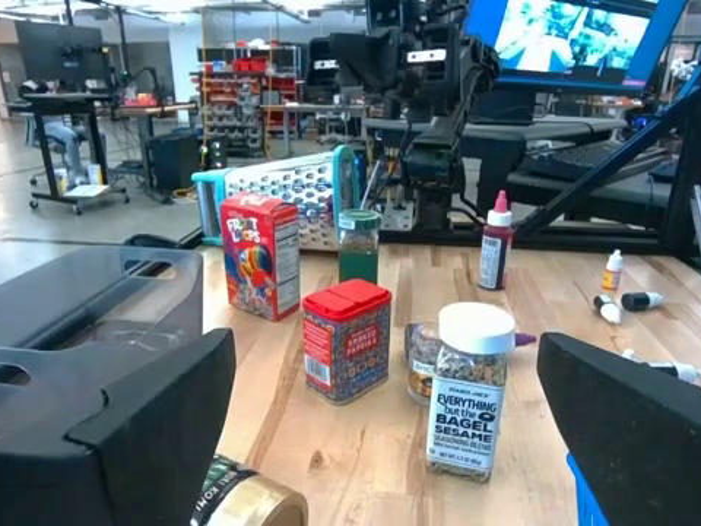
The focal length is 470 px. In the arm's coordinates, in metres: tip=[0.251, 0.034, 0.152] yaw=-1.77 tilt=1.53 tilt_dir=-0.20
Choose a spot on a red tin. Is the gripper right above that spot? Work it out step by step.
Red tin: at (345, 339)
Where the gripper would land: below the picture
Gap right in the picture ≈ -0.010 m
Gap up in the picture ≈ 0.237 m
Picture right, in the arm's axes = (cos(yaw), sin(yaw)) = (cos(-1.77), sin(-1.77)) = (-0.198, -0.980)
Picture up, in the arm's axes = (-sin(yaw), cos(yaw)) = (0.980, -0.198)
Move = gap right · picture right + gap up · picture up = -0.010 · (-0.198, -0.980) + 0.237 · (0.980, -0.198) = (0.234, -0.037) m
Goal = tip + move = (0.251, 0.034) + (0.234, -0.037) = (0.485, -0.003) m
Length of the move = √(0.234² + (-0.037)²) = 0.237 m
Lined up (within 0.02 m)? 0.237 ≥ 0.02, so no
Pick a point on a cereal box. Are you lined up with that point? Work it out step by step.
Cereal box: at (262, 259)
Where the gripper would land: below the picture
Gap right in the picture ≈ -0.102 m
Gap up in the picture ≈ 0.389 m
Picture right, in the arm's axes = (cos(yaw), sin(yaw)) = (cos(-1.77), sin(-1.77)) = (-0.198, -0.980)
Picture up, in the arm's axes = (-sin(yaw), cos(yaw)) = (0.980, -0.198)
Move = gap right · picture right + gap up · picture up = -0.102 · (-0.198, -0.980) + 0.389 · (0.980, -0.198) = (0.401, 0.023) m
Goal = tip + move = (0.251, 0.034) + (0.401, 0.023) = (0.652, 0.057) m
Length of the move = √(0.401² + 0.023²) = 0.402 m
Lined up (within 0.02 m)? 0.402 ≥ 0.02, so no
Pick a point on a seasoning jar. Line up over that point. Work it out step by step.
Seasoning jar: at (472, 390)
Where the gripper would land: below the picture
Gap right in the picture ≈ 0.071 m
Gap up in the picture ≈ 0.157 m
Picture right, in the arm's axes = (cos(yaw), sin(yaw)) = (cos(-1.77), sin(-1.77)) = (-0.198, -0.980)
Picture up, in the arm's axes = (-sin(yaw), cos(yaw)) = (0.980, -0.198)
Move = gap right · picture right + gap up · picture up = 0.071 · (-0.198, -0.980) + 0.157 · (0.980, -0.198) = (0.140, -0.101) m
Goal = tip + move = (0.251, 0.034) + (0.140, -0.101) = (0.391, -0.067) m
Length of the move = √(0.140² + (-0.101)²) = 0.173 m
Lined up before the move (within 0.02 m)? 0.173 ≥ 0.02, so no
